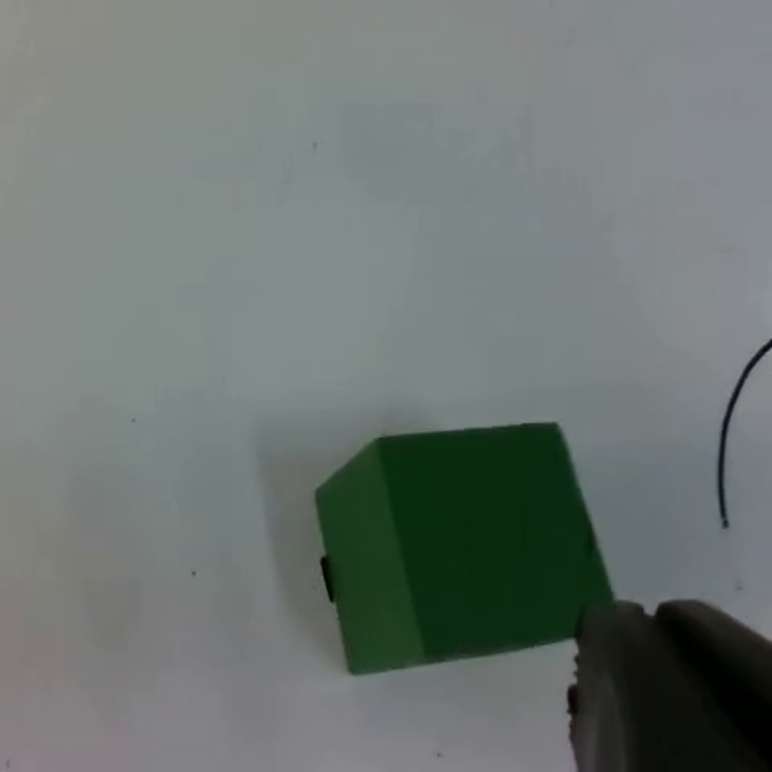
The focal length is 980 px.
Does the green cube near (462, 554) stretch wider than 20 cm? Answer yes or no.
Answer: No.
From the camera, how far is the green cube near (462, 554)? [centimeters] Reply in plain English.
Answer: The range from the camera to the green cube near (462, 554) is 22.5 cm.
